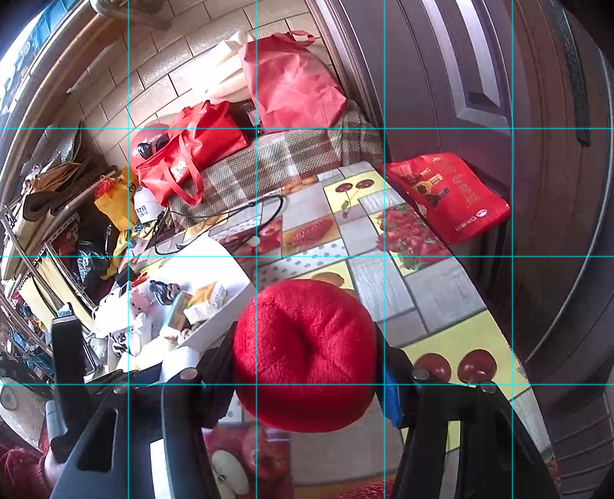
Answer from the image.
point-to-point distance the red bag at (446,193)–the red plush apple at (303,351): 60.2 cm
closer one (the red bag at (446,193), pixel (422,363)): Pixel (422,363)
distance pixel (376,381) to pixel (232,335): 6.4 cm
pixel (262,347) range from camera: 8.3 cm
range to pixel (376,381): 8.4 cm
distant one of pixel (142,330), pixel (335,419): Pixel (142,330)
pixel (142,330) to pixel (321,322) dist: 39.4 cm
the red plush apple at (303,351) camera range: 8.6 cm
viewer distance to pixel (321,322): 9.1 cm
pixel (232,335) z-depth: 9.8 cm
